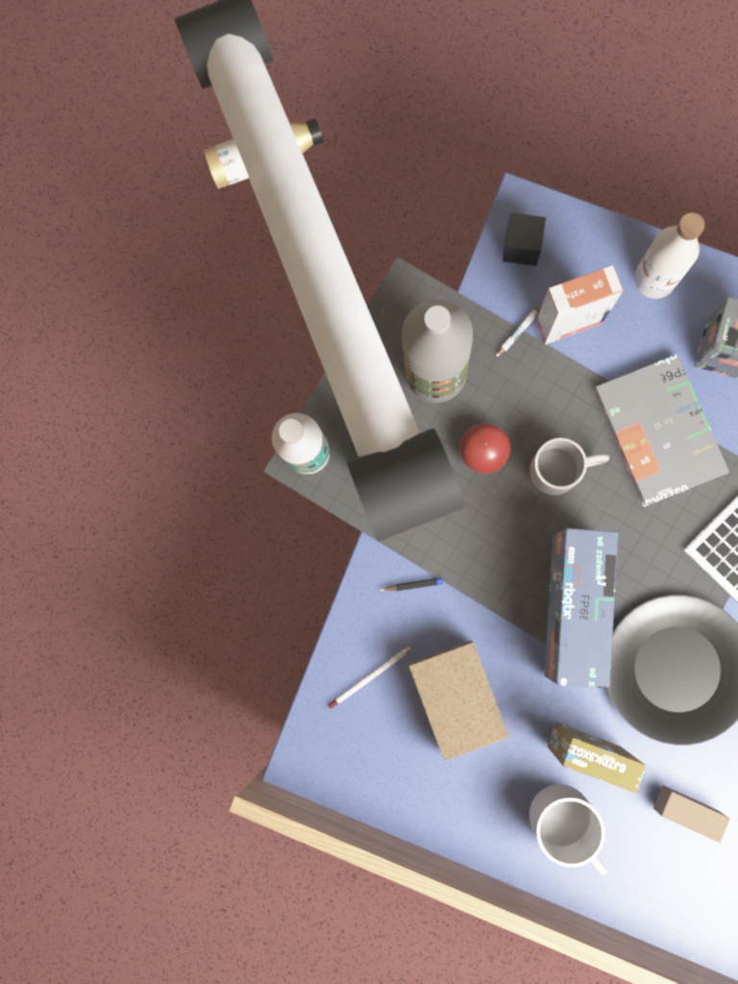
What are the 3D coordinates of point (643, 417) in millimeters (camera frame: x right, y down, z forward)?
(383, -104, 1586)

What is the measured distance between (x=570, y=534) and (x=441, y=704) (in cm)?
28.6

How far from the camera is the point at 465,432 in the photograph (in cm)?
157.8

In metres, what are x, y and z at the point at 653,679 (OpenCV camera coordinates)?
(0.393, 0.259, 1.567)

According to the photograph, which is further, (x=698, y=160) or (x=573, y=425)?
(x=698, y=160)

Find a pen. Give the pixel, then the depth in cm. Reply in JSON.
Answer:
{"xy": [368, 677], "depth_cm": 158.7}

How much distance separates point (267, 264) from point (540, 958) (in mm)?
1437

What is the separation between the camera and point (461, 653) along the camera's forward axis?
1.508 metres

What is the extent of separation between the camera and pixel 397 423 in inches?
35.03

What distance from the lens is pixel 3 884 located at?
2.189 metres

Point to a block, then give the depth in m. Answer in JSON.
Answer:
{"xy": [524, 239], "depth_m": 1.572}

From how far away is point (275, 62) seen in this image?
2322mm

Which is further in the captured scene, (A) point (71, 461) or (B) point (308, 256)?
(A) point (71, 461)

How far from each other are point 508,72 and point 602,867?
156.9 centimetres

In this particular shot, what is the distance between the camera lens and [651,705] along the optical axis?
1.562 metres

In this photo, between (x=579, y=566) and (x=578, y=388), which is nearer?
(x=579, y=566)

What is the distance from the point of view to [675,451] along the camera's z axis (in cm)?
157.9

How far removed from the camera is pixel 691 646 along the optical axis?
1569 millimetres

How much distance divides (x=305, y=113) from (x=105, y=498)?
876mm
